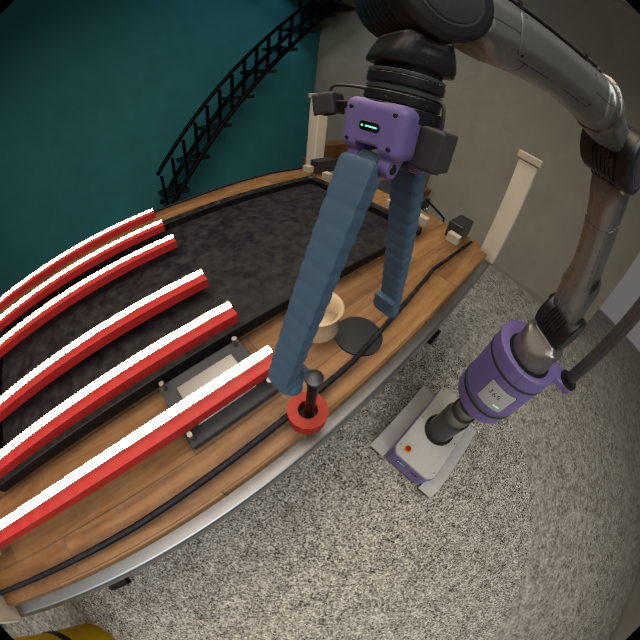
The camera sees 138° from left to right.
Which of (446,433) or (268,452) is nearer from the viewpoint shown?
(268,452)

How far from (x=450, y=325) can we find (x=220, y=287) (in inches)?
79.71

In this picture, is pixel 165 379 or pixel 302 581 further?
pixel 302 581

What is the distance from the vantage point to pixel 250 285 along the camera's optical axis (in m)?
0.99

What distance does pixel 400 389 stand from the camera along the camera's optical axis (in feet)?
5.83

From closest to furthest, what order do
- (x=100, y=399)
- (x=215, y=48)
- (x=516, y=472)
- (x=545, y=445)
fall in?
1. (x=100, y=399)
2. (x=516, y=472)
3. (x=545, y=445)
4. (x=215, y=48)

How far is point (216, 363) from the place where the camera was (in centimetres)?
74.2

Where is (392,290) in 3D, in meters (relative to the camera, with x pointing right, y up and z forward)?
(0.110, 0.045, 0.394)

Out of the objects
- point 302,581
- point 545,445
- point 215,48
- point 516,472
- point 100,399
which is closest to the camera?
point 100,399

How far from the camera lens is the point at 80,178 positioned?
2.02m

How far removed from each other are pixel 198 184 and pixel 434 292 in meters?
3.81

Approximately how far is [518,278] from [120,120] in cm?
547.7

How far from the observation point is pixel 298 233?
4.175 ft

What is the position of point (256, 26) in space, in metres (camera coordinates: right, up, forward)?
(-0.901, 4.163, 2.029)

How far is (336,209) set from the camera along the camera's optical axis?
19.8 centimetres

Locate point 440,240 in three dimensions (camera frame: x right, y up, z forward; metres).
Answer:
(0.725, 0.478, 1.443)

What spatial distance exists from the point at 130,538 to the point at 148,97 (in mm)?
4038

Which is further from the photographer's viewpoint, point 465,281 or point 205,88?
point 205,88

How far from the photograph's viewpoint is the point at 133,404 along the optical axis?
649 millimetres

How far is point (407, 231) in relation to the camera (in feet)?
0.93

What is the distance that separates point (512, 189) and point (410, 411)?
1470 mm

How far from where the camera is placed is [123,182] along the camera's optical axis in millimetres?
2522

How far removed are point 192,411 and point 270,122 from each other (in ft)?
14.81
